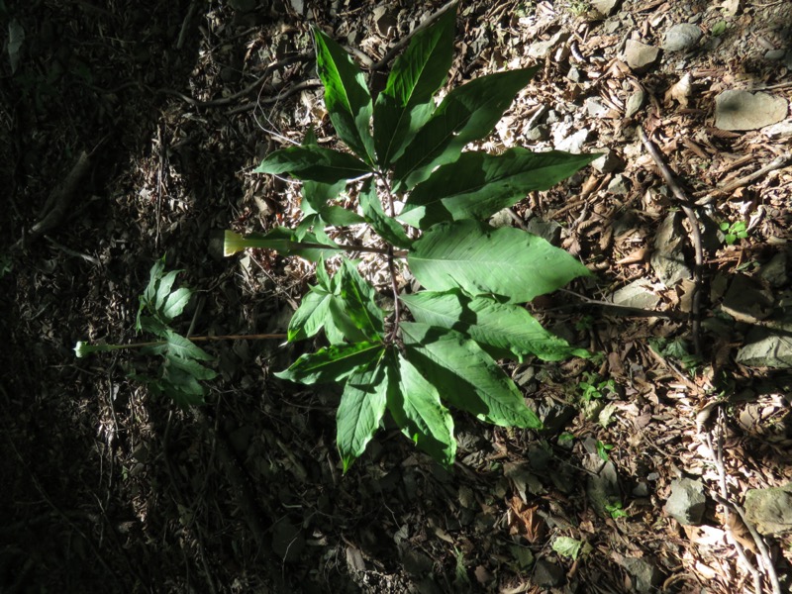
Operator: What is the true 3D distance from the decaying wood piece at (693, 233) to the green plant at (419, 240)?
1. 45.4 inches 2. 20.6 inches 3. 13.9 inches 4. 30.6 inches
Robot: 3
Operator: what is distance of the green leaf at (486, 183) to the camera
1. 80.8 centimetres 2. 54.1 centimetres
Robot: 2
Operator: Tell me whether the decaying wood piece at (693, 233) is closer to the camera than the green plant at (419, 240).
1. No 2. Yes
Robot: 1
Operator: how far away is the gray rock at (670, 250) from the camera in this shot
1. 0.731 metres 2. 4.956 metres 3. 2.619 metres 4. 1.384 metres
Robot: 1
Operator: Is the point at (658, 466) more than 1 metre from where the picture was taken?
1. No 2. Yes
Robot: 1
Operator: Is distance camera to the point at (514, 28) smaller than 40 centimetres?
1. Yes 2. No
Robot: 2
